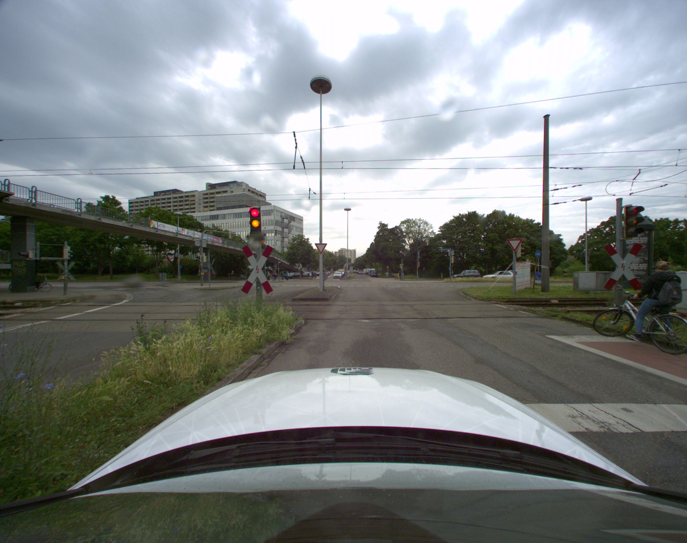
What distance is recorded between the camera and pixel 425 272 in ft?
202

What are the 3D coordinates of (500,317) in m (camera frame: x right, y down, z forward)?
(4.97, 1.52, 8.39)

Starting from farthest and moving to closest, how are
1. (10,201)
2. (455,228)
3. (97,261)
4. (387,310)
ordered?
(97,261), (455,228), (10,201), (387,310)

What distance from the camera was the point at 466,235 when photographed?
52432 millimetres

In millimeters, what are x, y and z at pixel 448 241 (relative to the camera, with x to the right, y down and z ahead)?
(22029, -6140, 56837)

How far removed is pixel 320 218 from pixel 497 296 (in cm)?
1173

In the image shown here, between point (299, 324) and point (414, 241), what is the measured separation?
61.0m

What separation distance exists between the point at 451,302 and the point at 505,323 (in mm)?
5377

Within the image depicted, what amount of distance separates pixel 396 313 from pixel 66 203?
82.5ft

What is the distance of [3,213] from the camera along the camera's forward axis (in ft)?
53.8

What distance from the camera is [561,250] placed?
4850 cm

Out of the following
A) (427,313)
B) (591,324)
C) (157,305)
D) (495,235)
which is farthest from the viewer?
(495,235)

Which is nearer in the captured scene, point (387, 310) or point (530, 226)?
point (387, 310)

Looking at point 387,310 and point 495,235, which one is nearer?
point 387,310

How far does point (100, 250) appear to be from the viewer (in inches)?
1925

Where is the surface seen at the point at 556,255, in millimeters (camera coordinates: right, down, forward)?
(39106, -2620, 48246)

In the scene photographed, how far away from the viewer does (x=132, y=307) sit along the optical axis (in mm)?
11362

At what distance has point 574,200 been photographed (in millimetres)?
14713

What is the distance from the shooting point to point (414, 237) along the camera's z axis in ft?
219

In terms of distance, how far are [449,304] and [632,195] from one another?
1102cm

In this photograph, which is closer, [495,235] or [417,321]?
[417,321]

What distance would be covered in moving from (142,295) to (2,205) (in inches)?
391

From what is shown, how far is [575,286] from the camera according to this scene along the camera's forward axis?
51.5 ft
